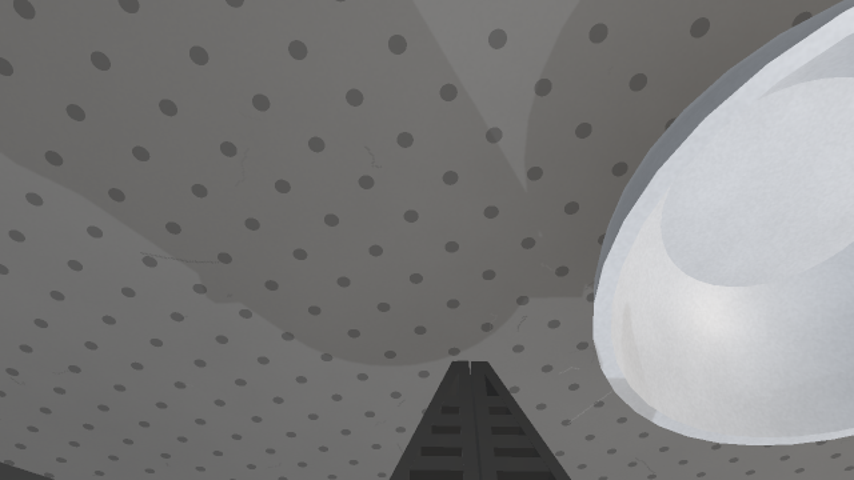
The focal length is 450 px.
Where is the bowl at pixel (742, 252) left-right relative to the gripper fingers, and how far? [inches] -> 2.4 in to the right
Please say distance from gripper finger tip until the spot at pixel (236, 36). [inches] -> 3.5 in
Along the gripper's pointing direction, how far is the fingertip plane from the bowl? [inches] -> 0.3 in
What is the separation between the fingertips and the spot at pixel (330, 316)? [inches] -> 1.5 in
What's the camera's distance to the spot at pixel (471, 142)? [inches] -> 3.5 in
